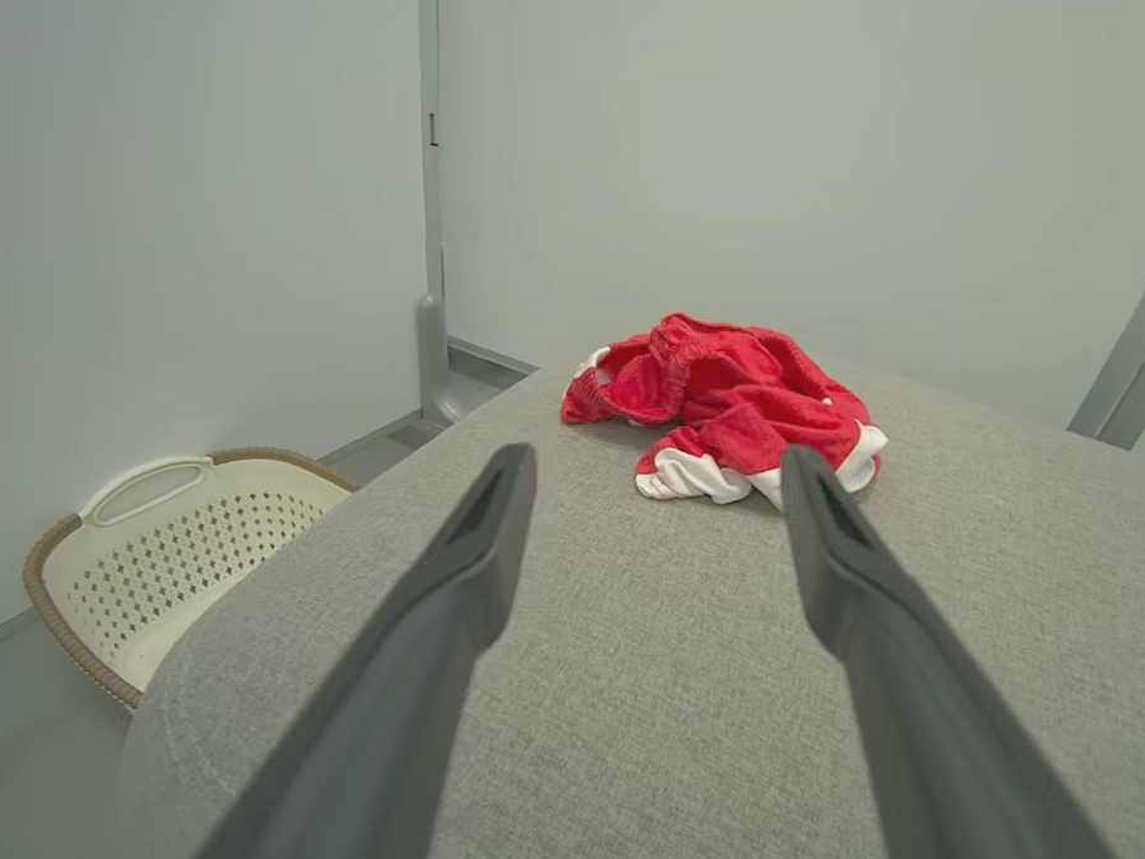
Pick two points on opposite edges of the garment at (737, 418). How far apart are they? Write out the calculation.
Actual size ≈ 17.8 cm
Edge pixels: (569, 388), (885, 445)
Size in the image = sqrt((885 - 569)^2 + (445 - 388)^2) = 321 px
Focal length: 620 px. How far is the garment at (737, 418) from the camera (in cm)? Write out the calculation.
Distance from the camera = focal length * actual size / size in the image = 620 * 17.8 / 321 = 34.4 cm
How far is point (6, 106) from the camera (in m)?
0.376
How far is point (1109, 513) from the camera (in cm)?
36.3
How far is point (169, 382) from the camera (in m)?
0.541
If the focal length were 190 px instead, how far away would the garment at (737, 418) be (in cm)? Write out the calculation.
Distance from the camera = focal length * actual size / size in the image = 190 * 17.8 / 321 = 10.5 cm
